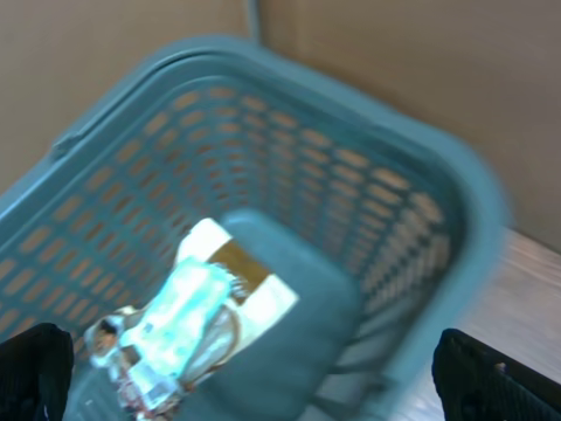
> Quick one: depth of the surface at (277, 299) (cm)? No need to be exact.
46 cm
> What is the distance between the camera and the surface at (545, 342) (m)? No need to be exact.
0.47 m
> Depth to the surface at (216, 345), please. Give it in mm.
420 mm
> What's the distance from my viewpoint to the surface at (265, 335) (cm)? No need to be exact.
45 cm
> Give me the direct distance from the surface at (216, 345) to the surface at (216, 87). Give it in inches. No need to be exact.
11 in
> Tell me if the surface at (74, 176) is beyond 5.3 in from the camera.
yes
